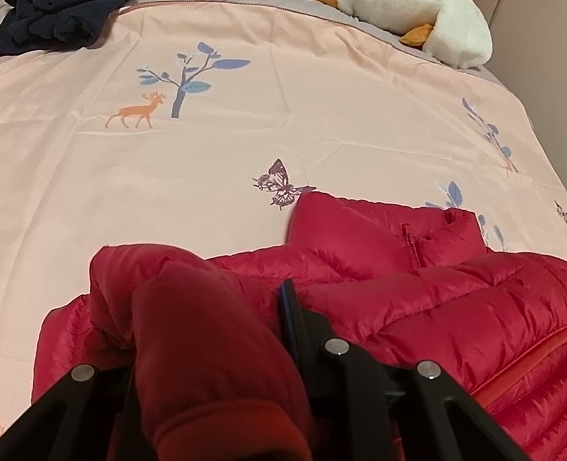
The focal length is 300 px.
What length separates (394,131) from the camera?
1.293ft

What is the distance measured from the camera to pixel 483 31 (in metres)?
0.543

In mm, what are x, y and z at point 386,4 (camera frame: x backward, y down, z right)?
(-543, -523, 259)

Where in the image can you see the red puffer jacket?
(447,302)

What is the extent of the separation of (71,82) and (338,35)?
1.513ft

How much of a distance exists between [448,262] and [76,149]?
1.179 feet

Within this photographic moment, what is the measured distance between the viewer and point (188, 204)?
0.241 metres

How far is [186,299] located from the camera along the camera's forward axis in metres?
0.078

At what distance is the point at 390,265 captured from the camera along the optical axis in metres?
0.215

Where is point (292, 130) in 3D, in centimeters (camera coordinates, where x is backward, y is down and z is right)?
(-33.3, -11.2, 1.1)

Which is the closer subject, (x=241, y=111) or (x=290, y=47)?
(x=241, y=111)

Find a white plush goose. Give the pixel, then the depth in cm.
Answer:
(408, 6), 52.8 cm

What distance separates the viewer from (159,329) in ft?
0.228

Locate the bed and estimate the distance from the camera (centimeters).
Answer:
(210, 139), 29.2 centimeters

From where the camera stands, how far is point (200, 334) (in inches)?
2.70

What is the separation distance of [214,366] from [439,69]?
2.360ft

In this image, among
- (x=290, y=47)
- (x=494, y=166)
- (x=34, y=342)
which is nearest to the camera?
(x=34, y=342)

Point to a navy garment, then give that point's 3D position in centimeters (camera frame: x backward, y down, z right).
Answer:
(66, 1), at (-29.8, -38.0, -35.2)

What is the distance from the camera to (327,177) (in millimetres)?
301

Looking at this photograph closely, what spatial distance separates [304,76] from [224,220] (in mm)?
307

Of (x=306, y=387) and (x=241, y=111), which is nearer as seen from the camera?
(x=306, y=387)
